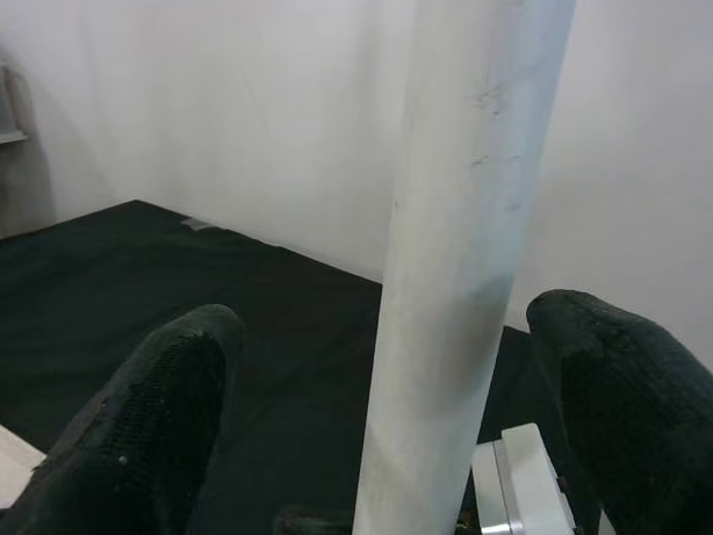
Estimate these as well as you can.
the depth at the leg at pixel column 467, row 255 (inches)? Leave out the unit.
3.5
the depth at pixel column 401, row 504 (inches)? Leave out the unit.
4.5
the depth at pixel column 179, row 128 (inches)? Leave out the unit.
32.5
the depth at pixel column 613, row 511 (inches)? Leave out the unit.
2.8
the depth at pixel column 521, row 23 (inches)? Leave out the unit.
2.9
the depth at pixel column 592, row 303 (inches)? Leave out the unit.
3.5
